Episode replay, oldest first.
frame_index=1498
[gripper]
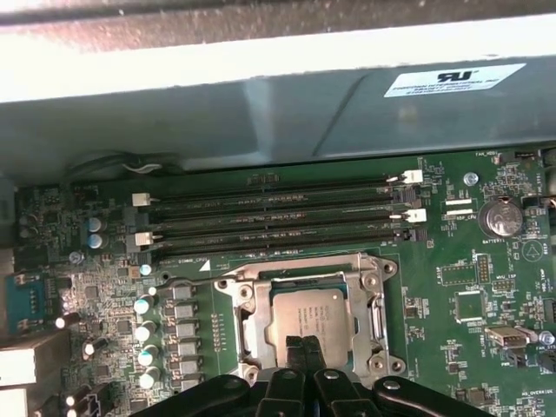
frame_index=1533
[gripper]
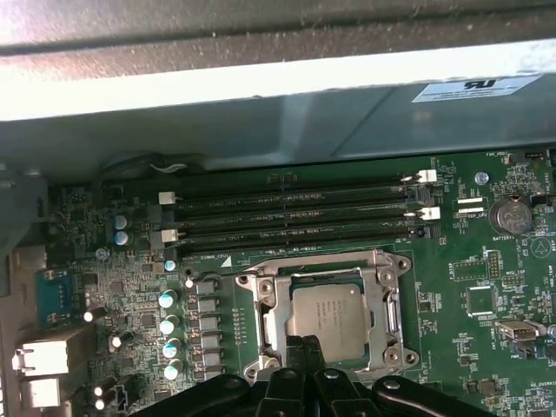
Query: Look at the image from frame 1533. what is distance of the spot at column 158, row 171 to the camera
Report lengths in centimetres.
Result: about 19.4 centimeters
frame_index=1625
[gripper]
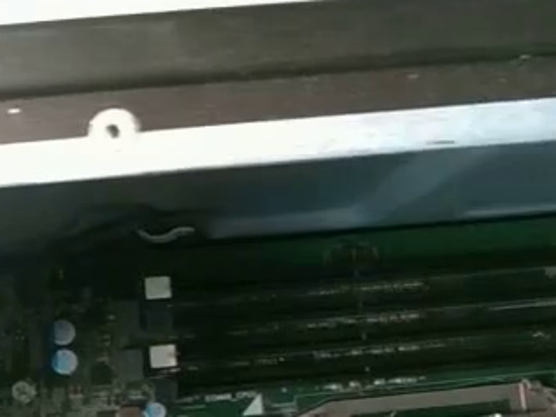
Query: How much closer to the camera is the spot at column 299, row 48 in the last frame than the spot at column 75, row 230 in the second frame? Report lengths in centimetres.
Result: 12.1 centimeters
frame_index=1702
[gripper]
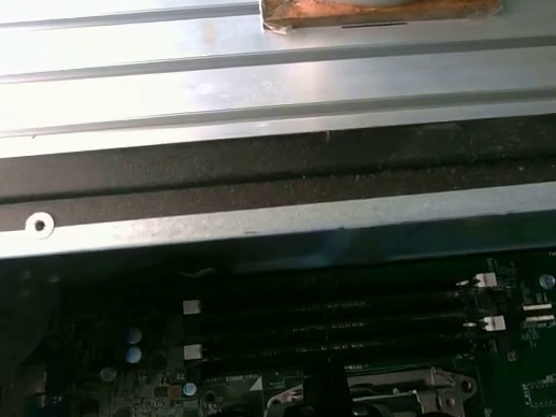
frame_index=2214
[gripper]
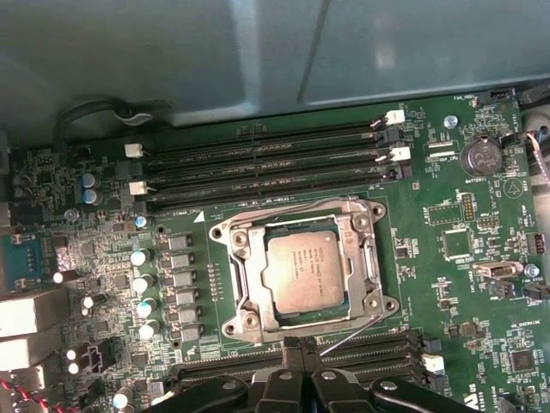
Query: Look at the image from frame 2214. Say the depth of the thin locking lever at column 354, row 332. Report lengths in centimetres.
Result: about 19.6 centimeters
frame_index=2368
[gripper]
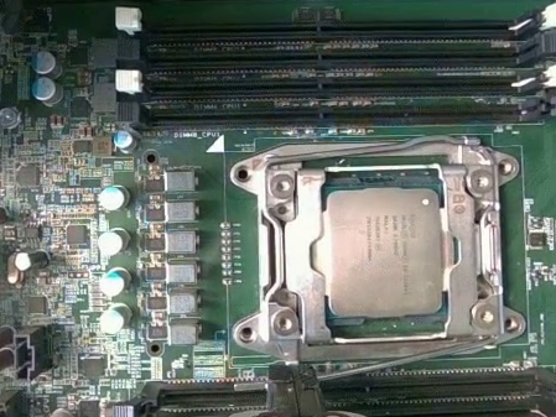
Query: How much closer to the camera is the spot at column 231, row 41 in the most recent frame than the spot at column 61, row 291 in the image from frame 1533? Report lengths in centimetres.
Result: 2.8 centimeters
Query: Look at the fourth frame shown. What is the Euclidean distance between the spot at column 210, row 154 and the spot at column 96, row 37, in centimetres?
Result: about 25.8 centimeters
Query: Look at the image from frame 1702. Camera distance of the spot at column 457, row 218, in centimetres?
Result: about 7.6 centimeters
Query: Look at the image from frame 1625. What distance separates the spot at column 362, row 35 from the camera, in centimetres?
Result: about 8.2 centimeters
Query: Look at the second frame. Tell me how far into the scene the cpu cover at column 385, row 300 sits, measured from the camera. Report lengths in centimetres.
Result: about 19.8 centimeters
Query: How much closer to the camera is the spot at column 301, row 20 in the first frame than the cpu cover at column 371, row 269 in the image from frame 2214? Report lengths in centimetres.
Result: 14.5 centimeters
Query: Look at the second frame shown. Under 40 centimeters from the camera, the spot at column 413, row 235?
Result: yes
